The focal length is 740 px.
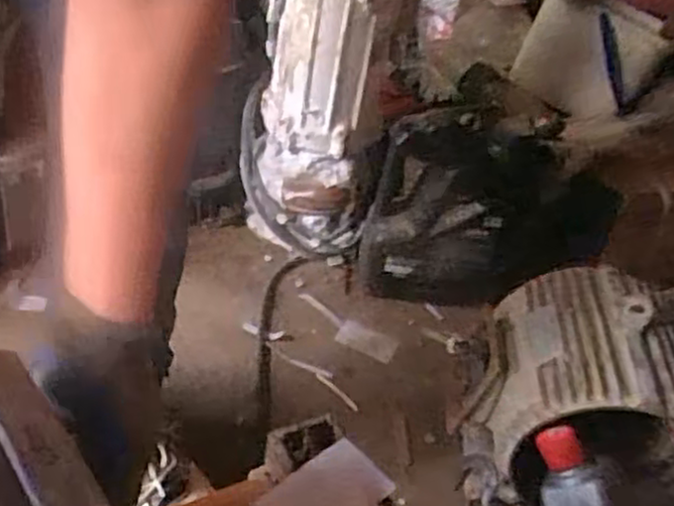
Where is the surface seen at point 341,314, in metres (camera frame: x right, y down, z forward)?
(0.004, 0.089, 1.105)

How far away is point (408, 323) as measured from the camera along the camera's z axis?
110.9 cm

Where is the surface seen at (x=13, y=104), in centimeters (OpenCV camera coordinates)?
(-44.7, -20.5, 96.5)

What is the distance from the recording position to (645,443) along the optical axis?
853mm

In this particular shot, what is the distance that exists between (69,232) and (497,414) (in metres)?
0.57

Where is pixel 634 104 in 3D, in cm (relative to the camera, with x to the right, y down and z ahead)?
(50.9, -25.8, 132.8)

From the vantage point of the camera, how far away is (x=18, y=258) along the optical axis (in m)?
0.98

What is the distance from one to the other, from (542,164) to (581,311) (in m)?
0.32

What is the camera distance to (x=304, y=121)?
1.06 metres

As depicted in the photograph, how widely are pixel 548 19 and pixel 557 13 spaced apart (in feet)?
0.07

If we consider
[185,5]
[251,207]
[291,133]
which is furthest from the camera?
[251,207]

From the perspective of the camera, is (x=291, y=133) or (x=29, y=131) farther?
(x=291, y=133)

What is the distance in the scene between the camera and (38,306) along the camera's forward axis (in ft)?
3.20

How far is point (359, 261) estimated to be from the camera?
1168mm

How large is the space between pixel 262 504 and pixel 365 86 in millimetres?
655

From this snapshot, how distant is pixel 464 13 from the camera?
4.952 feet

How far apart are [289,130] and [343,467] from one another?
59.4cm

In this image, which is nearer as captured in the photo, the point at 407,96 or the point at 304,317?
the point at 304,317

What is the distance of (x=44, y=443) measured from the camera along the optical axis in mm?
350

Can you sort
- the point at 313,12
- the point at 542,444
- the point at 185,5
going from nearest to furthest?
the point at 185,5 → the point at 542,444 → the point at 313,12

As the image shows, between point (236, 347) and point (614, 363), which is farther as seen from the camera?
point (236, 347)

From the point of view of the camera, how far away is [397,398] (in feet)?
3.26

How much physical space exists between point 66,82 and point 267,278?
29.10 inches
